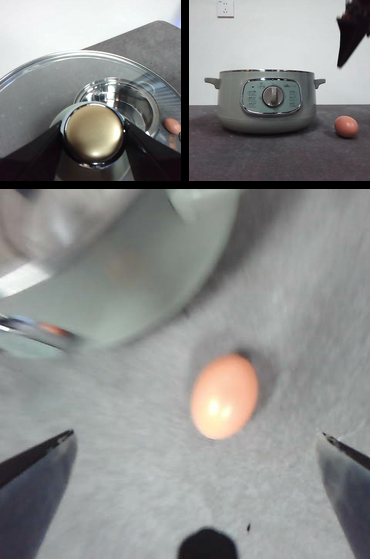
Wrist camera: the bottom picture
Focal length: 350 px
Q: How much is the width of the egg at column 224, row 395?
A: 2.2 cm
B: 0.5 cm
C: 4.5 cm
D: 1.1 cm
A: C: 4.5 cm
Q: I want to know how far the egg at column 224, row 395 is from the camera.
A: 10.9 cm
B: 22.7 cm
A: B: 22.7 cm
